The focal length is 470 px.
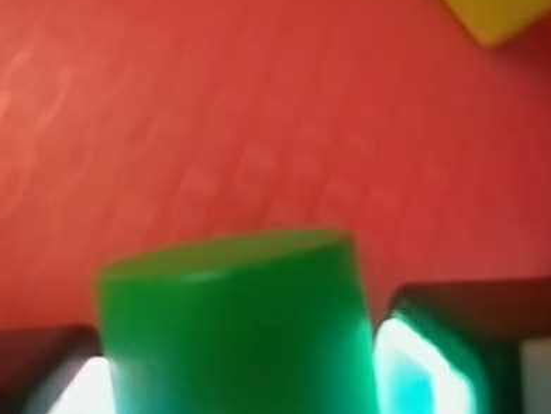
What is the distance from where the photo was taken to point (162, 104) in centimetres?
8.8

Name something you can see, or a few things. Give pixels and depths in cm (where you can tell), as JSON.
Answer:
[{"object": "red tray", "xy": [103, 100], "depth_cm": 8.6}, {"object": "green cylinder", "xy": [236, 387]}]

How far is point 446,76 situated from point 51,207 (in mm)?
84

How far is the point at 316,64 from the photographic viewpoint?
95mm

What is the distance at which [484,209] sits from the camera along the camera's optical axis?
0.324 ft

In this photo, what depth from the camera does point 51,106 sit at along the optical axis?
84 millimetres

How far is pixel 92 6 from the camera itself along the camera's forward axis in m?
0.087

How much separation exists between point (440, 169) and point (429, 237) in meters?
0.014

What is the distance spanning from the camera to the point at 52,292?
0.082 m

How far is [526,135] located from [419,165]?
2.6 centimetres

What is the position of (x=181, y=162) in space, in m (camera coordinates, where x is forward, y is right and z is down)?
(0.088, -0.018, -0.008)

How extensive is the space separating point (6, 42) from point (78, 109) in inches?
0.74

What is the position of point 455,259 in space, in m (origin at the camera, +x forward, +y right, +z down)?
(0.097, 0.037, 0.011)

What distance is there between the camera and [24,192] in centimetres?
8.2

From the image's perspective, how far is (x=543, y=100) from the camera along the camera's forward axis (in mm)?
103
